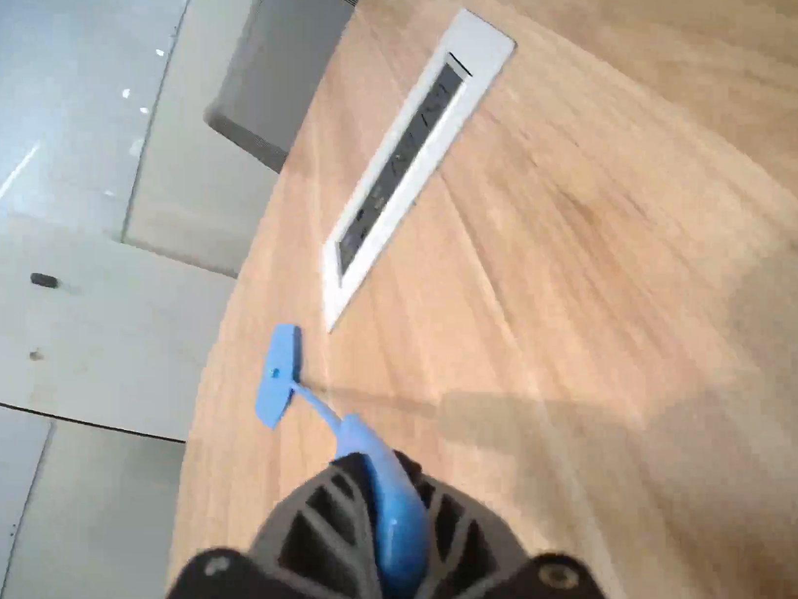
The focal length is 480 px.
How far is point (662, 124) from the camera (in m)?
0.153
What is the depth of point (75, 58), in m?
2.135
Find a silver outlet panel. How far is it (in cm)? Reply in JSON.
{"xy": [416, 157], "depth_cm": 33.3}
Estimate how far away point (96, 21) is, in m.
2.034
